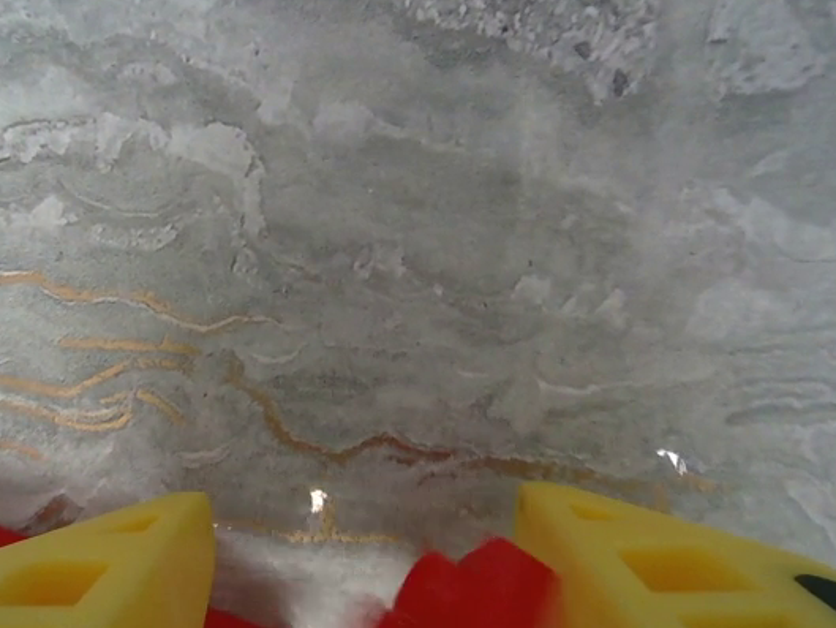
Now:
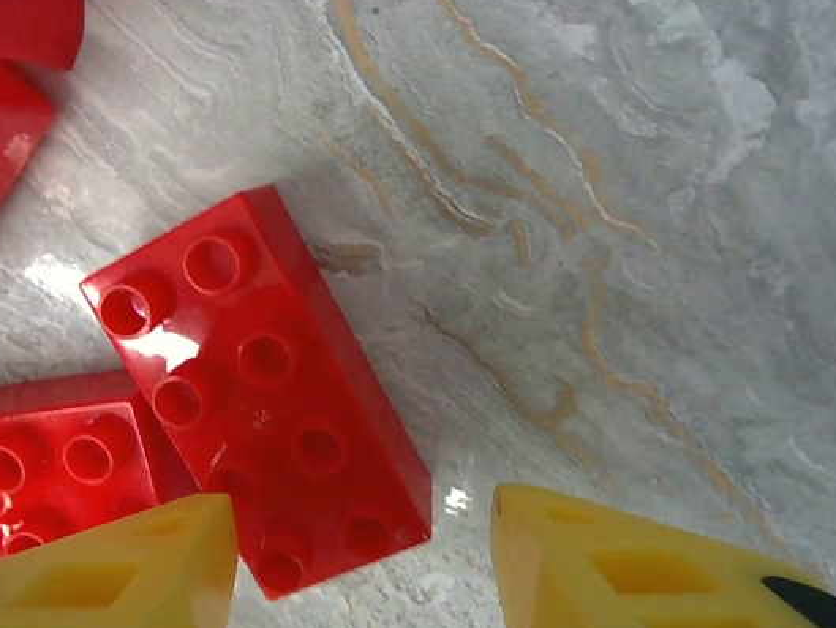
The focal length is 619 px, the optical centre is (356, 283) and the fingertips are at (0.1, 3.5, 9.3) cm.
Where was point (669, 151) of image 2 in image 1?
[199, 236]
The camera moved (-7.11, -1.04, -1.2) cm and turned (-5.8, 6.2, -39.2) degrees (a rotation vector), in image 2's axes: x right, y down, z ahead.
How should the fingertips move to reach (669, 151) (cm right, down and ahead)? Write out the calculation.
In image 1: (199, 236)
Lens distortion: small
With the camera's turn undone = (199, 236) rotated by (5.8, -6.2, 39.2) degrees = (217, 58)
Disparity in x = 217 - 669 = -452 px
Pixels from centre = 217 - 356 = -139 px
Depth = (focal length * move right - pixels from centre * move ahead) / disparity = (619 * (-7.11) - (-139) * (-1.2)) / (-452) = (-4401.09 - 166.8) / (-452) = -4567.89 / (-452) = 10.1 cm
Right of the camera = (x - centre x) * depth / focal length = (669 - 356) * 10.1 / 619 = 5.1 cm
Down from the camera = (y - centre y) * depth / focal length = (151 - 283) * 10.1 / 619 = -2.2 cm
From the fingertips = (right, down, depth) - fingertips = (5.1, -2.2, 10.1) - (0.1, 3.5, 9.3) = (5.0, -5.7, 0.8) cm
Between the fingers? no
